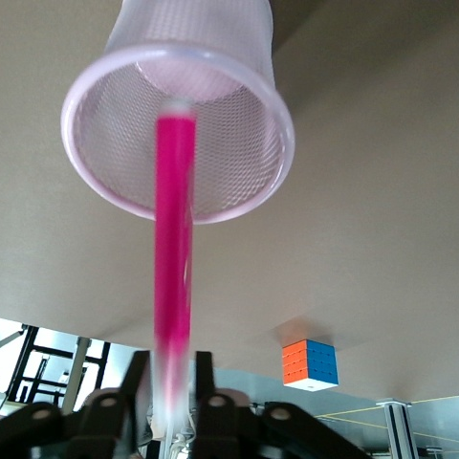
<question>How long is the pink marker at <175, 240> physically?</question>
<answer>12.9 cm</answer>
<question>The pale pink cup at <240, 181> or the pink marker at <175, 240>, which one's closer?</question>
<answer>The pink marker</answer>
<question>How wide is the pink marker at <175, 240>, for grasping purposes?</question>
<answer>1.3 cm</answer>
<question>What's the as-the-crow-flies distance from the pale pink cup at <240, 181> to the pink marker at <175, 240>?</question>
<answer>6.2 cm</answer>
